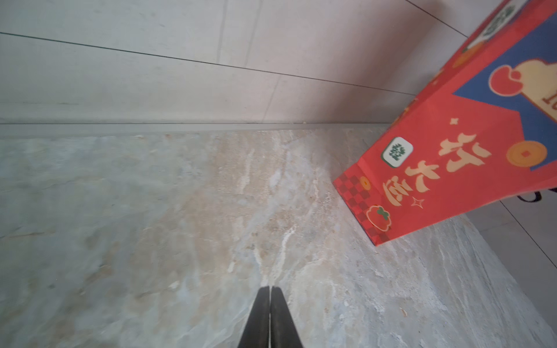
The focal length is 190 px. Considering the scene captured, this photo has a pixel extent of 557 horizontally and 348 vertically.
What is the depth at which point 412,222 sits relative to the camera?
0.244 meters

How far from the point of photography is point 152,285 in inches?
6.82

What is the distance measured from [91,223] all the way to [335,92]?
41.1cm

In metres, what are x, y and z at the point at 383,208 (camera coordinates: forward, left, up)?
(0.268, -0.158, -0.031)

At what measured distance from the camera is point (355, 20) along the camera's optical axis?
0.275m

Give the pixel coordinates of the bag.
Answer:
[452, 151]

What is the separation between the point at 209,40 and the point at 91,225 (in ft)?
0.712

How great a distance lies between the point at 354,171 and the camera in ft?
0.941

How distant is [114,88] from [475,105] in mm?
369

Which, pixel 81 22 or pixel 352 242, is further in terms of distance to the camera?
pixel 352 242

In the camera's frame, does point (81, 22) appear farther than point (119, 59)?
No

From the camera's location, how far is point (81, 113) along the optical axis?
0.232 m

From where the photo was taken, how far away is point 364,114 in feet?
1.594

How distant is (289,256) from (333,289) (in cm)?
6.6

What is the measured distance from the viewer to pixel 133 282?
16.9cm

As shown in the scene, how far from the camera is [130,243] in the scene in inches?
7.17

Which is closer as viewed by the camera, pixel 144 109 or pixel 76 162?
pixel 76 162

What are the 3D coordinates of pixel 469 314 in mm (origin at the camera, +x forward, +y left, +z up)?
(299, -311, -187)
